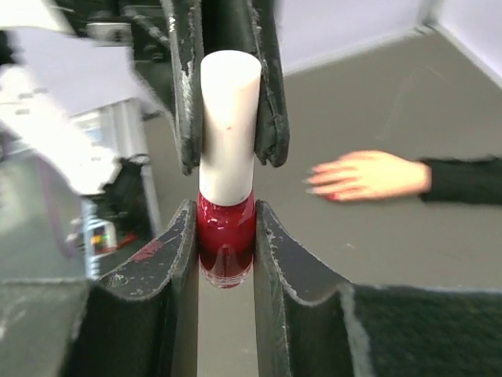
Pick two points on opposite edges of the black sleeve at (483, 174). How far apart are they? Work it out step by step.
True size ≈ 7.1 cm
Endpoints: (483, 158), (483, 203)
Size in pixels = 203 - 158 = 45 px
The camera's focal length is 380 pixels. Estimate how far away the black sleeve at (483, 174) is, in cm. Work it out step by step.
Depth = focal length × true size / size in pixels = 380 × 7.1 / 45 = 60.0 cm
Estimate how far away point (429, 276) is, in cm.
54.4
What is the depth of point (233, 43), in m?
0.117
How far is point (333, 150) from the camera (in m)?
0.700
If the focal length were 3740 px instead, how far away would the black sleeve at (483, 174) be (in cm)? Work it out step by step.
Depth = focal length × true size / size in pixels = 3740 × 7.1 / 45 = 590.1 cm
